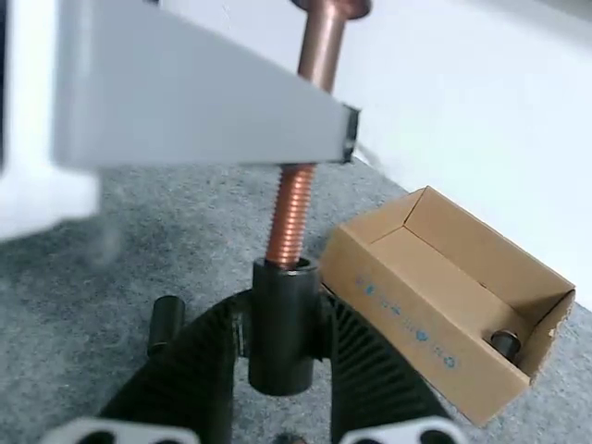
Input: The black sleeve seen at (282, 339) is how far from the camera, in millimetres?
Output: 104 millimetres
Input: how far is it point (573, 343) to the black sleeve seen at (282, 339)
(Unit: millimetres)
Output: 360 millimetres
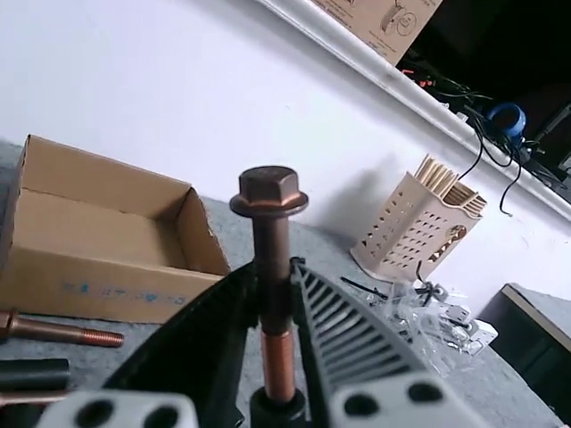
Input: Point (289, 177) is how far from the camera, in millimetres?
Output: 116 millimetres
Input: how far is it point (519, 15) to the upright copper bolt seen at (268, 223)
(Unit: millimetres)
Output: 879 millimetres
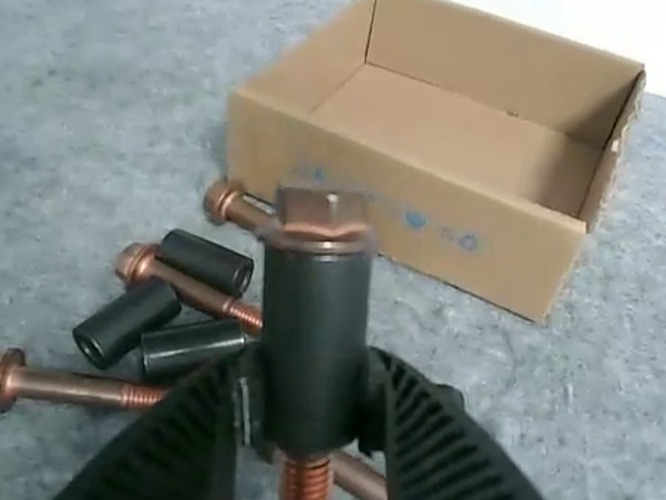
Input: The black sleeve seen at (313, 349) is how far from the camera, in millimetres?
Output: 111 millimetres
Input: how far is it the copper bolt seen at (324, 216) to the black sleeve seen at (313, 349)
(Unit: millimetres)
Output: 24 millimetres
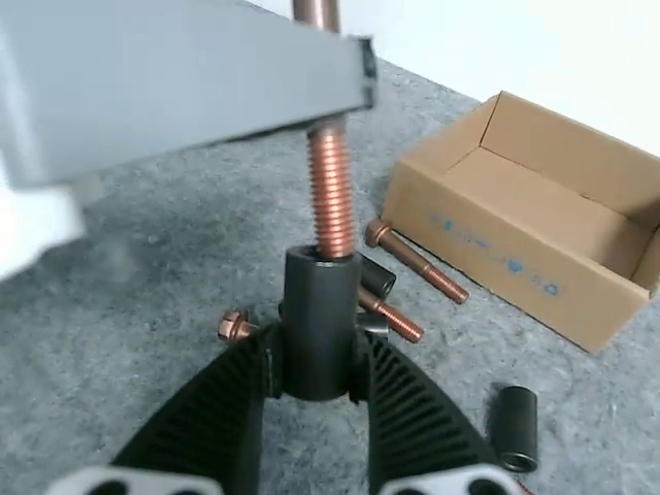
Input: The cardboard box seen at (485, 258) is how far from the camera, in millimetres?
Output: 267 millimetres
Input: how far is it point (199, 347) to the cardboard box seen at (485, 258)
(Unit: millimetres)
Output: 163 millimetres
